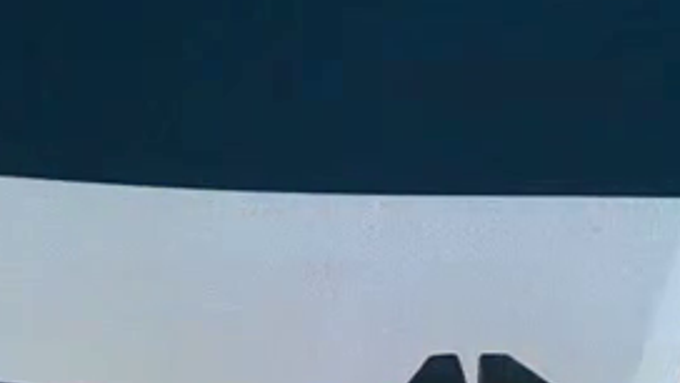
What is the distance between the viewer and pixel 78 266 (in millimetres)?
183

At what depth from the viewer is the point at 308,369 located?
0.187 metres

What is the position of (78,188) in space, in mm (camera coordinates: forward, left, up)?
(171, 54, 0)

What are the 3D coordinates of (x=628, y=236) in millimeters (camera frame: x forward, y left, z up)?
(157, -58, -9)

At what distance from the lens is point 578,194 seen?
0.154 meters

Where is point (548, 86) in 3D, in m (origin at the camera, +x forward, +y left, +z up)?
(0.143, -0.037, 0.018)

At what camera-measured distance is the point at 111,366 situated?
0.651 ft

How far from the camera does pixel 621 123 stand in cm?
14.5

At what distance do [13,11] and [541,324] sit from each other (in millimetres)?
120

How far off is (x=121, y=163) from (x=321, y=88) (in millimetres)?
45

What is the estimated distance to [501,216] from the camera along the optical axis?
15.8 cm

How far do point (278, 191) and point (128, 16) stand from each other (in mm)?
43

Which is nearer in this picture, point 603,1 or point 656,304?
point 603,1

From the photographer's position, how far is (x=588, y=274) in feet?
0.539

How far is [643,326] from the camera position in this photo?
0.169 metres

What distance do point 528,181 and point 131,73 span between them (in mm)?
78

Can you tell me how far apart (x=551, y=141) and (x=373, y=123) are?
0.033m

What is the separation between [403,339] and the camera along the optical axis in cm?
17.8

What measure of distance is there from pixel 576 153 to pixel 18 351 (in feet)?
0.464

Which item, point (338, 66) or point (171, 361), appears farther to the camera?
point (171, 361)
